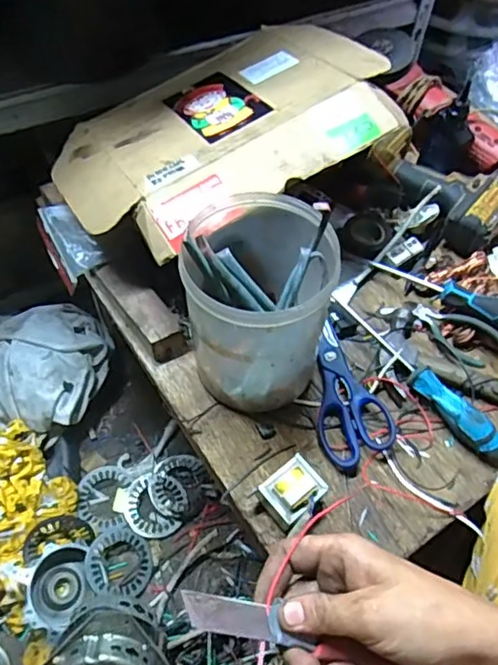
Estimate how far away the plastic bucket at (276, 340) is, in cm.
52.7
